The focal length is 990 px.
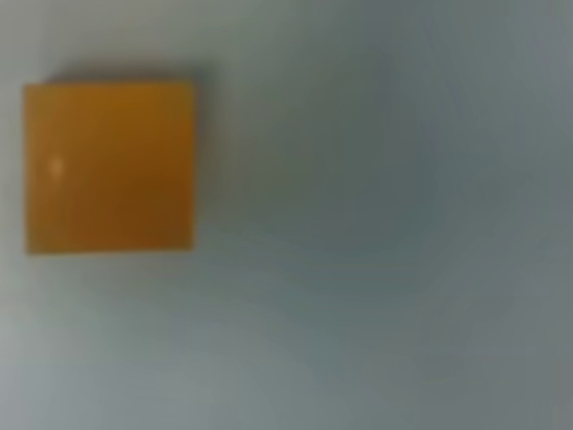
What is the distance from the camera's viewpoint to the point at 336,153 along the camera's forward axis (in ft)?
0.93

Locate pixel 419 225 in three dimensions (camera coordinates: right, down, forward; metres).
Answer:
(0.038, 0.003, 0.288)

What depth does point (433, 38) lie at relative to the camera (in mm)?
284

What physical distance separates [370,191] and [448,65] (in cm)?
4.2

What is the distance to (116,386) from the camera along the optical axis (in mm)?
276

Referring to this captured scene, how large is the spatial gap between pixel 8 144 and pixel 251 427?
105 mm

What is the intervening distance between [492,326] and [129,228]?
0.380 feet

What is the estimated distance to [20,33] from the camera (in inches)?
10.39

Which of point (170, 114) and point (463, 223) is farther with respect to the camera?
point (463, 223)

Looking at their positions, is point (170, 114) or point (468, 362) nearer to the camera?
point (170, 114)

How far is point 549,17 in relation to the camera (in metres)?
0.29

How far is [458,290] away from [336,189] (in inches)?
1.83

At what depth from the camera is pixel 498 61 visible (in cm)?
28.8

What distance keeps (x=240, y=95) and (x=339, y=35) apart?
3.3 centimetres

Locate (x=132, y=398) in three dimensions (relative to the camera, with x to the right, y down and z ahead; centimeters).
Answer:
(-4.3, 5.2, 27.8)

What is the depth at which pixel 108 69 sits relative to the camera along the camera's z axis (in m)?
0.27

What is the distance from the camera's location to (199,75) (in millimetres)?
274

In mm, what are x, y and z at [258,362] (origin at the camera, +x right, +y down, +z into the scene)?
(-8, 42, 283)

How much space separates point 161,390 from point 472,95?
0.399 feet

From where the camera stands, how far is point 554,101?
0.958ft
